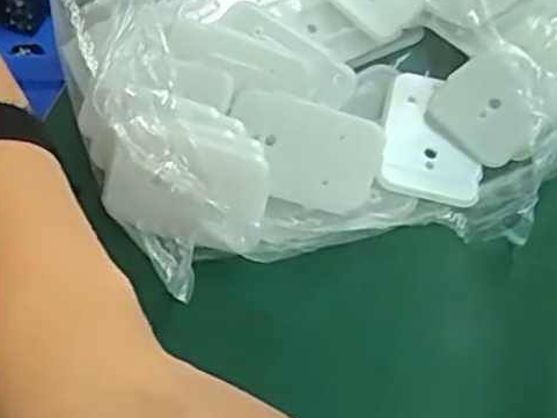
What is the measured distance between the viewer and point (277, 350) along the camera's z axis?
29.0 cm

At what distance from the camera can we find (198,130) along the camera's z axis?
308 mm

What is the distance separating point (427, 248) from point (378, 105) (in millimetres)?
75

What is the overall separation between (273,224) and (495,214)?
86 mm

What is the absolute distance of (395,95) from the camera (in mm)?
343

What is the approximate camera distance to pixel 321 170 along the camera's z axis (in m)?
0.312

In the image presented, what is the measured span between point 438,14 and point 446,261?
0.123 meters

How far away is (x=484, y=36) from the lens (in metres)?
0.330

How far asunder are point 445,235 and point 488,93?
0.066 m

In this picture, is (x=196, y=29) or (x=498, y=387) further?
(x=196, y=29)

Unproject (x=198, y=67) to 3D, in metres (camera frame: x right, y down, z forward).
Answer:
(-0.035, -0.063, 0.334)

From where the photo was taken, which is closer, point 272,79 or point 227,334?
point 227,334

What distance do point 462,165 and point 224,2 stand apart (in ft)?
0.442

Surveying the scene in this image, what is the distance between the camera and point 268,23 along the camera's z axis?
13.39 inches

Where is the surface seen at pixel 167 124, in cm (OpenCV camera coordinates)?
(-4.4, -3.4, 30.3)

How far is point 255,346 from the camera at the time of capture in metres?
0.290

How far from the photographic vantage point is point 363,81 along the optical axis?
1.152ft

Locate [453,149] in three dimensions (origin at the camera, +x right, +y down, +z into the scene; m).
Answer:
(0.074, -0.025, 0.322)

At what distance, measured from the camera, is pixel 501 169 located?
31.9 cm

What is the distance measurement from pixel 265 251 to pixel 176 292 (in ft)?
0.127
